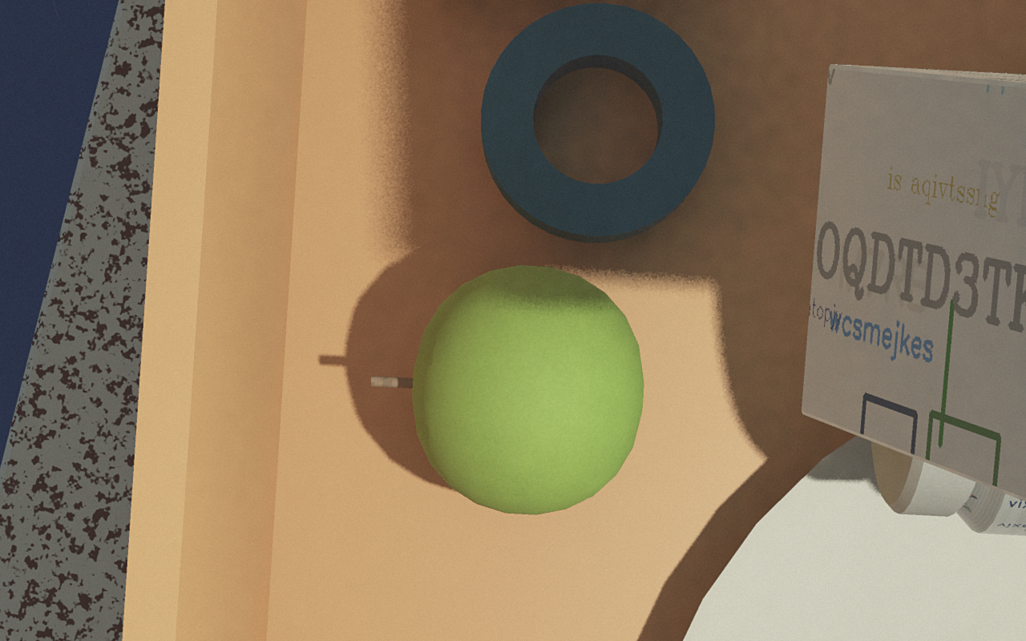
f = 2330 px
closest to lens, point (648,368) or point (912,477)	point (912,477)
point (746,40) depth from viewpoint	59cm
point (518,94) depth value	57cm
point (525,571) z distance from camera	59cm
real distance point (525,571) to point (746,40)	15cm
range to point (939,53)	59cm
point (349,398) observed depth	59cm
